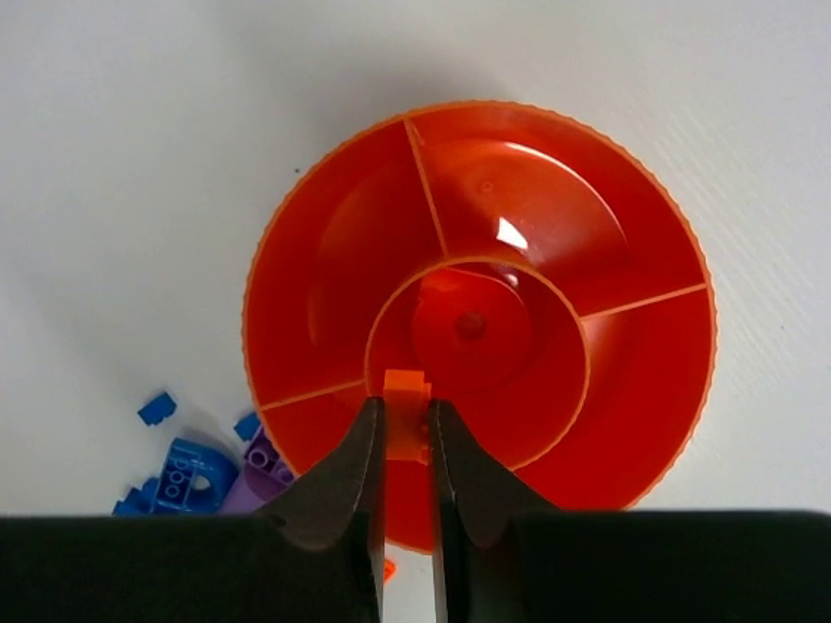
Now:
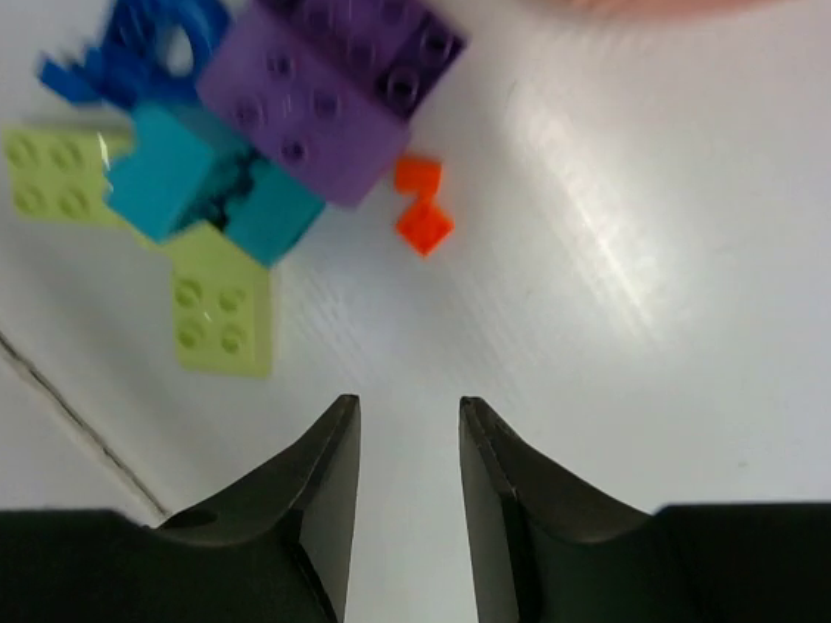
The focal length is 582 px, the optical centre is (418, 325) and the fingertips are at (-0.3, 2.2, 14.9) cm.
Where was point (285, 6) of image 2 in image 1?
[263, 469]
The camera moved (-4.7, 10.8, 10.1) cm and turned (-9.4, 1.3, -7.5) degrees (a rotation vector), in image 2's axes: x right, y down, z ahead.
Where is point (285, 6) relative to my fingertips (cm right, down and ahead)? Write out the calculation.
In image 1: (263, 469)
Lens distortion: small
Corrected for the turn = (263, 469) rotated by (9.4, -1.3, 7.5) degrees = (242, 350)
Shift in y = 350 - 6 = 344 px
Pixels from centre = 350 - 325 = 25 px
Depth = (focal length × move down - pixels from centre × move ahead) / shift = (582 × 10.8 - 25 × 10.1) / 344 = (6285.6 - 252.5) / 344 = 6033.1 / 344 = 17.5 cm
Right of the camera ≈ -4.1 cm
Down from the camera ≈ -9.7 cm
Offset = (right, down, depth) - fingertips = (-4.1, -9.7, 17.5) - (-0.3, 2.2, 14.9) = (-3.8, -11.9, 2.6) cm
Between the fingers? no
